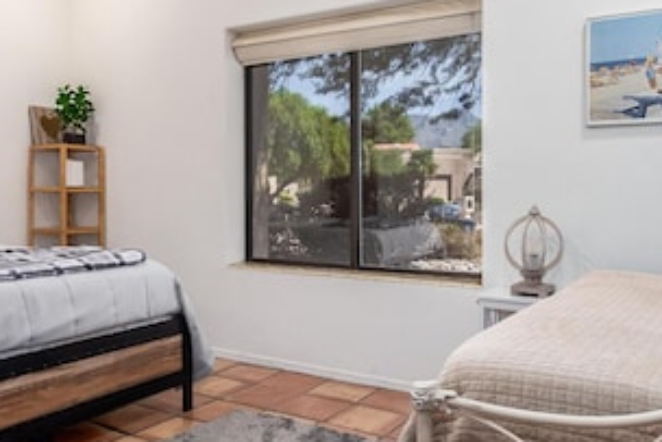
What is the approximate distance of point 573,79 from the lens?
298 centimetres

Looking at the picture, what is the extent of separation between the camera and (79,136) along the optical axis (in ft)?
14.2

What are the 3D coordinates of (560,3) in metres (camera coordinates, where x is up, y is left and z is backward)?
(0.94, -0.96, -2.99)

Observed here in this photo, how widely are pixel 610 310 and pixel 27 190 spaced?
375cm

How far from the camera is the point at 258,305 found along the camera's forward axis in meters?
3.91

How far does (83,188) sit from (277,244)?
1.36 metres

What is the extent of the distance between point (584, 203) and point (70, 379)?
2.20 metres

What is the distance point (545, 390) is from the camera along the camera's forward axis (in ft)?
3.64

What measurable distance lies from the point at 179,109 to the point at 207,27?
1.74 ft

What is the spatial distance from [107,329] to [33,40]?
2.56m

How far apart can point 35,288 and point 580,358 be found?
194cm

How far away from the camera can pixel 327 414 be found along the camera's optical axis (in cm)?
311

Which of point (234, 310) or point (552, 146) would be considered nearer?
point (552, 146)

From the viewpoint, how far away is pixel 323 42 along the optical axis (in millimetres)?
3704

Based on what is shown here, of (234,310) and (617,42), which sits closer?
(617,42)

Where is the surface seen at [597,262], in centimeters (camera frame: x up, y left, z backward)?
(-17, -109, -297)

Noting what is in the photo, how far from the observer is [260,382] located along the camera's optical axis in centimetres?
359

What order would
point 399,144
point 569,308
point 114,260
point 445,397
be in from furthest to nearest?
point 399,144 > point 114,260 > point 569,308 > point 445,397

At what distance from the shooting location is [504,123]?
3147mm

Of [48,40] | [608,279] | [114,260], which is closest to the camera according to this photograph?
[608,279]

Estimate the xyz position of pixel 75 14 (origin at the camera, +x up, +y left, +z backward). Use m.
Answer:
(1.46, 1.81, -4.52)

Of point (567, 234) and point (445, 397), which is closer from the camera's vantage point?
point (445, 397)

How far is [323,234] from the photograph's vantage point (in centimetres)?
394
